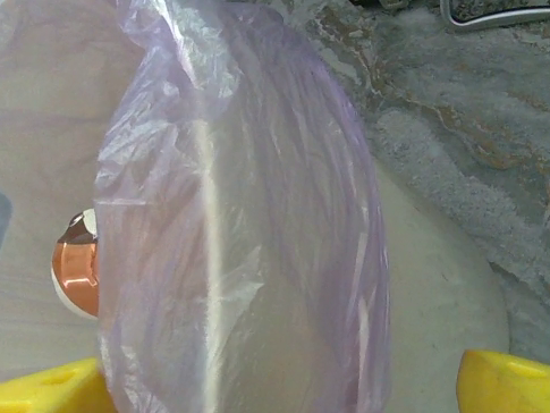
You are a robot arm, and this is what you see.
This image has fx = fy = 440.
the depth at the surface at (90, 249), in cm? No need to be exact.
approximately 21 centimeters

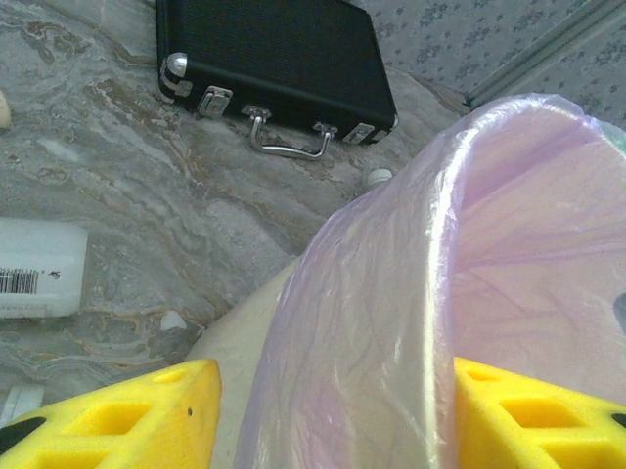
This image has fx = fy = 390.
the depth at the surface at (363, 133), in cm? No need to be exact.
approximately 51 centimeters

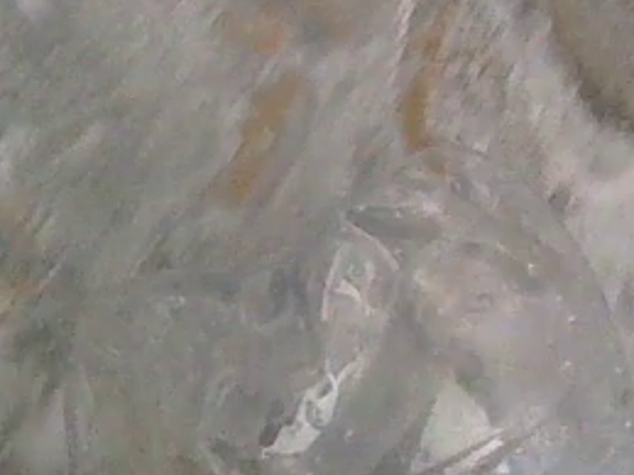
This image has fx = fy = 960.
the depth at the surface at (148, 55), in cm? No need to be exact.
approximately 14 centimeters

